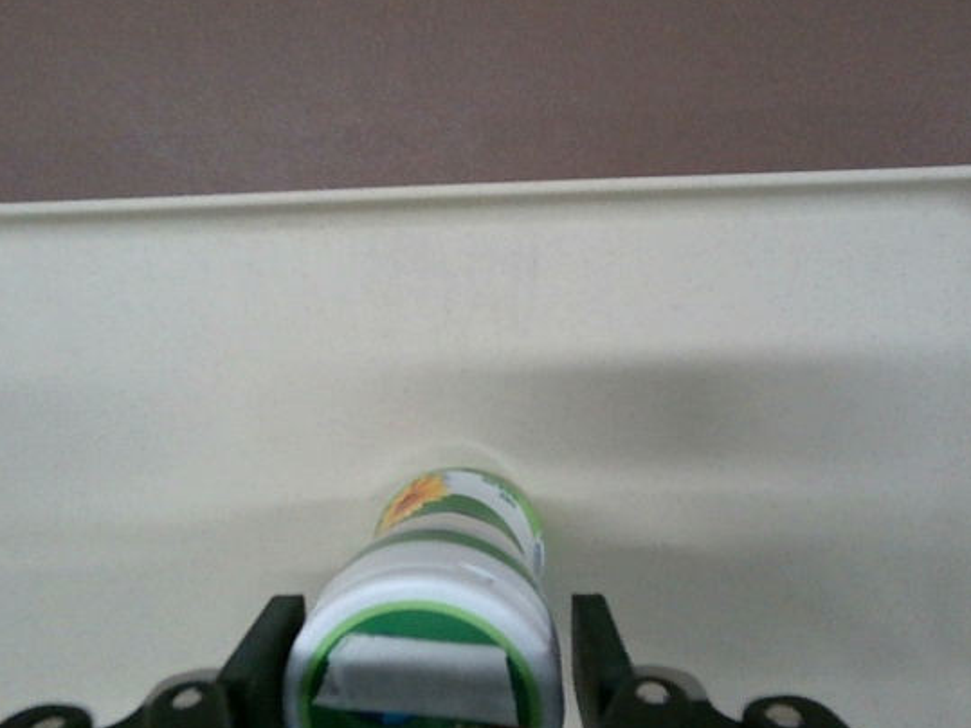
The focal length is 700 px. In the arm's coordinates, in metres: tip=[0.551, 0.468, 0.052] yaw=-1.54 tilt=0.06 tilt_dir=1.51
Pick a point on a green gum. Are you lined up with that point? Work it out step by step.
Green gum: pixel (426, 665)
Going straight down, the gripper lands at: (440, 617)
Gap right in the image ≈ 0.001 m
Gap up in the image ≈ 0.004 m
Image right, in the arm's axes = (cos(yaw), sin(yaw)) = (cos(-1.54), sin(-1.54)) = (0.031, -1.000)
Image up, in the arm's axes = (-sin(yaw), cos(yaw)) = (1.000, 0.031)
Move = gap right × image right + gap up × image up = 0.001 × (0.031, -1.000) + 0.004 × (1.000, 0.031) = (0.004, -0.001) m
Goal = tip + move = (0.551, 0.468) + (0.004, -0.001) = (0.555, 0.467) m
Length of the move = √(0.004² + (-0.001)²) = 0.004 m
Lined up (within 0.02 m)? 0.004 < 0.02, so yes
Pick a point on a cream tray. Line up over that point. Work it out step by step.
Cream tray: pixel (764, 395)
Going straight down, the gripper lands at: (440, 617)
Gap right in the image ≈ 0.090 m
Gap up in the image ≈ 0.040 m
Image right, in the arm's axes = (cos(yaw), sin(yaw)) = (cos(-1.54), sin(-1.54)) = (0.031, -1.000)
Image up, in the arm's axes = (-sin(yaw), cos(yaw)) = (1.000, 0.031)
Move = gap right × image right + gap up × image up = 0.090 × (0.031, -1.000) + 0.040 × (1.000, 0.031) = (0.043, -0.089) m
Goal = tip + move = (0.551, 0.468) + (0.043, -0.089) = (0.594, 0.379) m
Length of the move = √(0.043² + (-0.089)²) = 0.099 m
Lined up to begin with (within 0.02 m)? 0.099 ≥ 0.02, so no
